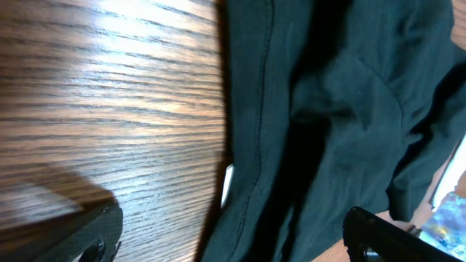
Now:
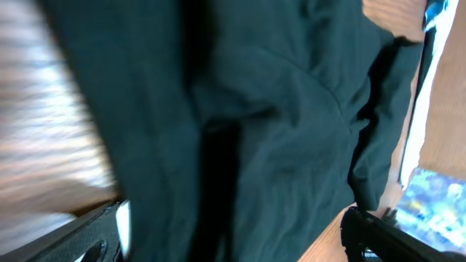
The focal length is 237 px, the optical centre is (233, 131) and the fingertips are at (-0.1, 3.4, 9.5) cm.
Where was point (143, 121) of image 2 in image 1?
[256, 104]
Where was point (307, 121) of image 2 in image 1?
[374, 127]
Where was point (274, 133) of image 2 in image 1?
[349, 132]
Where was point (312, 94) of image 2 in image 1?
[383, 104]
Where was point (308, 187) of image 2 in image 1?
[358, 185]
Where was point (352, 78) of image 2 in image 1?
[424, 93]
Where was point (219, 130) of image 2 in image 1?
[308, 121]
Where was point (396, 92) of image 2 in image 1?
[459, 112]
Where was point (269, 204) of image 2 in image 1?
[329, 191]
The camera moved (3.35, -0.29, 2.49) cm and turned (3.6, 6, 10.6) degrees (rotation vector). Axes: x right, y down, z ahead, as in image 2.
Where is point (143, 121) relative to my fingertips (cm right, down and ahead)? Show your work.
Same point in image 1: (256, 104)
Lens distortion: small
Without the rotation = (256, 104) rotated by (-3.6, -6, -10.6) degrees = (227, 118)
Shift in x = 227 - 143 = 84 px
Pixels from centre = 227 - 233 = -6 px
Depth = (focal length × move right - pixels from centre × move ahead) / shift = (237 × 3.35 - (-6) × 2.49) / 84 = (793.95 - (-14.94)) / 84 = 808.89 / 84 = 9.6 cm
Right of the camera = (x - centre x) × depth / focal length = (143 - 233) × 9.6 / 237 = -3.6 cm
Down from the camera = (y - centre y) × depth / focal length = (121 - 131) × 9.6 / 237 = -0.4 cm
From the fingertips = (right, down, depth) - fingertips = (-3.6, -0.4, 9.6) - (-0.1, 3.4, 9.5) = (-3.5, -3.8, 0.1) cm
If I closed now, would that point be between the fingertips? no
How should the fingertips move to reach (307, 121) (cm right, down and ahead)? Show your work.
Same point in image 1: (374, 127)
Lens distortion: small
Without the rotation = (374, 127) rotated by (-3.6, -6, -10.6) degrees = (341, 119)
Shift in x = 341 - 307 = 34 px
Pixels from centre = 341 - 233 = 108 px
Depth = (focal length × move right - pixels from centre × move ahead) / shift = (237 × 3.35 - 108 × 2.49) / 34 = (793.95 - 268.92) / 34 = 525.03 / 34 = 15.4 cm
Right of the camera = (x - centre x) × depth / focal length = (307 - 233) × 15.4 / 237 = 4.8 cm
Down from the camera = (y - centre y) × depth / focal length = (121 - 131) × 15.4 / 237 = -0.6 cm
From the fingertips = (right, down, depth) - fingertips = (4.8, -0.6, 15.4) - (-0.1, 3.4, 9.5) = (4.9, -4.0, 5.9) cm
If I closed now, would that point be between the fingertips? no
